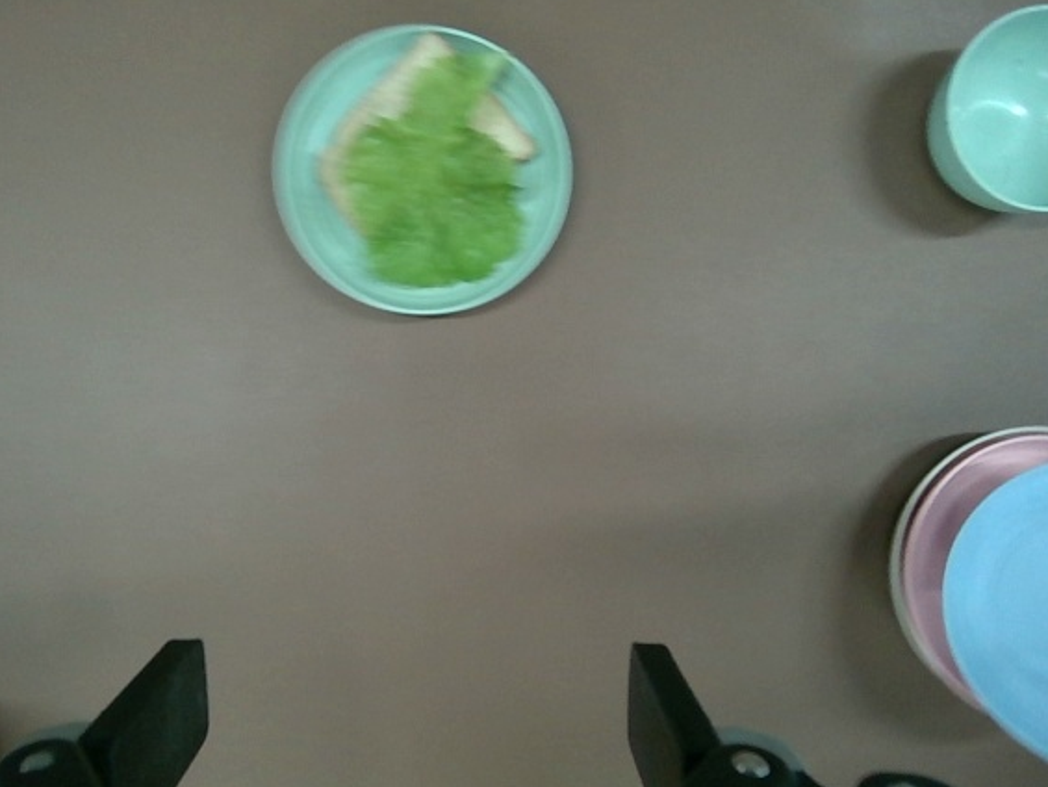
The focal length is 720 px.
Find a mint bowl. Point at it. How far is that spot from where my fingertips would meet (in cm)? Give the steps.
Where the fingertips would meet: pixel (417, 686), depth ≈ 16.4 cm
Mint bowl: pixel (998, 110), depth ≈ 51.1 cm
Forward = object depth - fingertip depth = 51.1 - 16.4 = 34.7 cm
Right of the fingertips ≈ 39.5 cm
Down from the fingertips ≈ -28.0 cm
Straight-line distance = sqrt(forward^2 + right^2 + down^2) = sqrt(34.7^2 + 39.5^2 + (-28.0)^2) = 59.6 cm
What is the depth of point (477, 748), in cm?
52.4
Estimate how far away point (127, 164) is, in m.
0.512
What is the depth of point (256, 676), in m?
0.520
